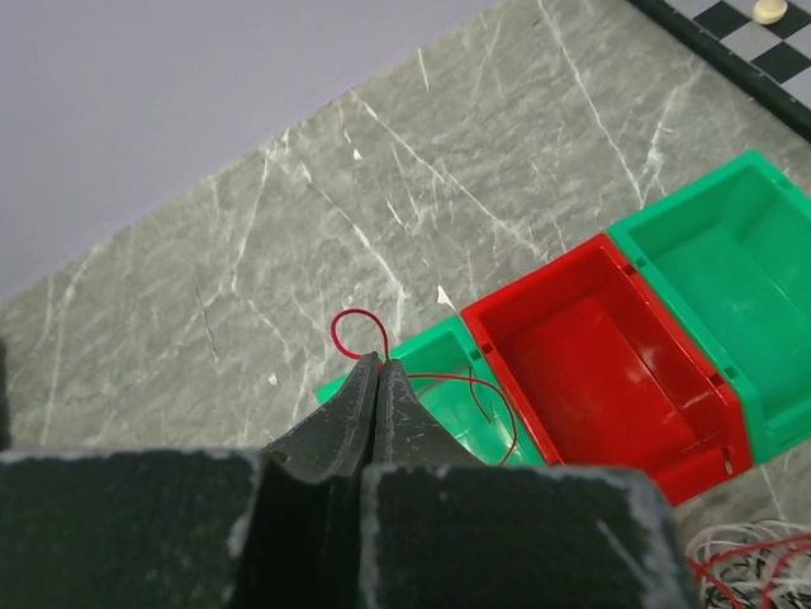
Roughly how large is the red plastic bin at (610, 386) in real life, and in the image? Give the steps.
Physical size ≈ 18.2 cm
Edge pixels: (546, 265), (684, 501)
Size in pixels = √((684 - 546)² + (501 - 265)²) = 273 px
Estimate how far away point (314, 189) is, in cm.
53.5
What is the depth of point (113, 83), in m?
0.456
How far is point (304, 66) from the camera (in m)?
0.528
